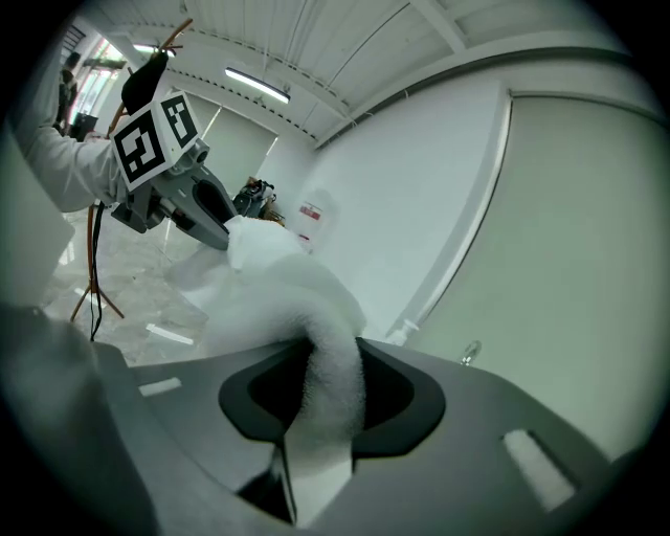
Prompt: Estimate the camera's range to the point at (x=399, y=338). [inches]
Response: It's 17.5 in away.

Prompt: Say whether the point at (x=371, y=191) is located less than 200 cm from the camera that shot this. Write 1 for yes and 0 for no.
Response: 1

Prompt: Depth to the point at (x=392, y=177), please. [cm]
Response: That's 88.2 cm.

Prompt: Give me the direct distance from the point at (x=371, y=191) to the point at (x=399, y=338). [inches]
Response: Around 36.4 in.

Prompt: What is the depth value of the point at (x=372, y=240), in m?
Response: Around 0.838 m.

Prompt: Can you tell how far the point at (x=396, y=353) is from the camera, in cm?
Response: Estimated at 7.6 cm.

